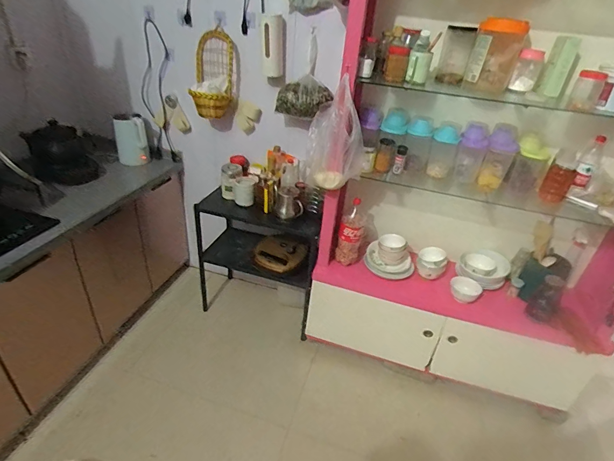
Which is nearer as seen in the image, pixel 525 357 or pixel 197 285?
pixel 525 357

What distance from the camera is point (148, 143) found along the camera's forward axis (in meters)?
1.758

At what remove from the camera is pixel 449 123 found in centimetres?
133.1

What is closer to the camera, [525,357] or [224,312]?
[525,357]

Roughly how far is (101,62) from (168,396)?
6.530 ft

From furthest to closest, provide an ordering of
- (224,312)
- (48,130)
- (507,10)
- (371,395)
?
1. (224,312)
2. (371,395)
3. (48,130)
4. (507,10)

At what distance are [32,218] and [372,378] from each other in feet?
4.892

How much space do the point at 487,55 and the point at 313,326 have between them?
4.250 ft

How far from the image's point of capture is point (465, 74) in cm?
126.3

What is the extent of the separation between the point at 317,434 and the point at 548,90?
1522mm

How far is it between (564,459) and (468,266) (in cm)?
79.9

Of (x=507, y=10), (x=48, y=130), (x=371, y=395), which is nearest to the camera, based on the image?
(x=507, y=10)

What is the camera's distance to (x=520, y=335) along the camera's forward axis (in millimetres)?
1437

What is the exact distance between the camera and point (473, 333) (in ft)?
4.932

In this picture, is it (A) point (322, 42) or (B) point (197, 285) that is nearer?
(A) point (322, 42)

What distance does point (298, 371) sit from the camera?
180.5 cm

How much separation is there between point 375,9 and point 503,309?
1.263 meters

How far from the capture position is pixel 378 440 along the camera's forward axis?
1380 mm

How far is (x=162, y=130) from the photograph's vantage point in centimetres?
181.6

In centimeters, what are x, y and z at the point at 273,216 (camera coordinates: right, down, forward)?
(-14.8, -6.3, 159.7)

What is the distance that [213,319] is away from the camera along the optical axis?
1.970m

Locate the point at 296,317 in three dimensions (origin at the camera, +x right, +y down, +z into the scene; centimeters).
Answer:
(-5.7, 46.6, 192.9)

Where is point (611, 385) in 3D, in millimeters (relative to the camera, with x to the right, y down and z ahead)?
(1481, 752, 1748)
